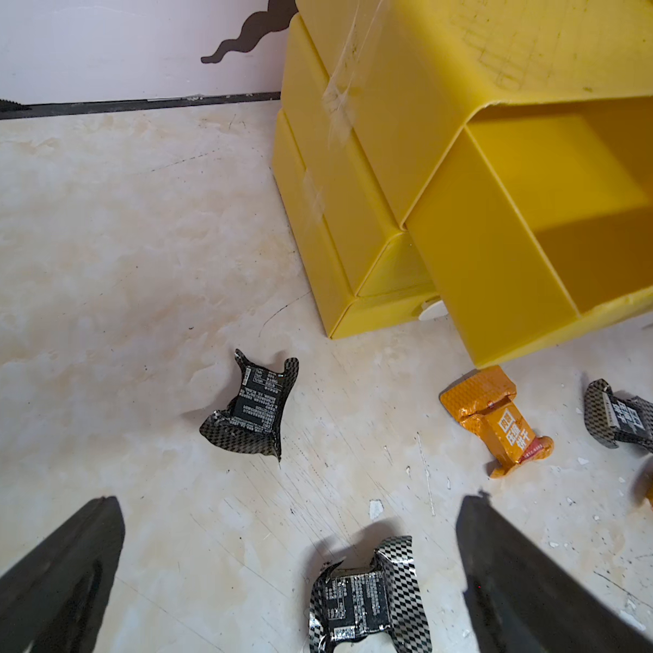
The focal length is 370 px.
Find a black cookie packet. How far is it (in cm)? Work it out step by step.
Pixel: (242, 429)
Endpoints: (238, 452), (256, 364)
Size in the image = √((256 − 238)² + (452 − 364)²) = 90 px
Actual size ≈ 6.5 cm
Depth = focal length × actual size ÷ size in the image = 370 × 6.5 ÷ 90 = 26.7 cm
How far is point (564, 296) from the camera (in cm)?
12.1
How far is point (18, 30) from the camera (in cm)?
36.9
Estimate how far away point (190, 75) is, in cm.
45.2
